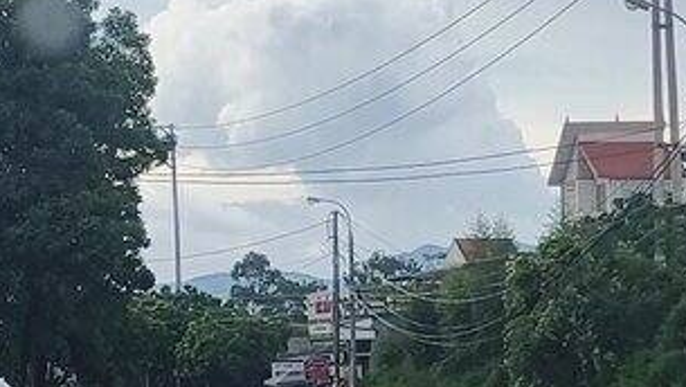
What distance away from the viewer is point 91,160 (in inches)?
1782

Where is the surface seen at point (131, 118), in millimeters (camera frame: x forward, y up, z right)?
(48180, 1816, -5101)

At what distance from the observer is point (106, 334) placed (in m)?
48.6

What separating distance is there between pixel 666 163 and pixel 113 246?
17.9 m

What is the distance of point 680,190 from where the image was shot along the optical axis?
55709mm

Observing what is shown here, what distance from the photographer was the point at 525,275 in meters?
63.8

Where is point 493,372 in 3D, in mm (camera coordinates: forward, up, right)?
(71216, -6404, 5397)

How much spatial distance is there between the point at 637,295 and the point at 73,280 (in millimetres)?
20083

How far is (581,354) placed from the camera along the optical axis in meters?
59.5

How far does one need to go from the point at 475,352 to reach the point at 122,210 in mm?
32652

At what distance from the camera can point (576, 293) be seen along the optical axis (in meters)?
59.6

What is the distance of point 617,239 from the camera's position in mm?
60839

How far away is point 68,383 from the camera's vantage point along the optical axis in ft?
209

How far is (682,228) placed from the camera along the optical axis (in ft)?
190

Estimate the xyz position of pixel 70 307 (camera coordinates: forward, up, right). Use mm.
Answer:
(45399, -2589, -6200)
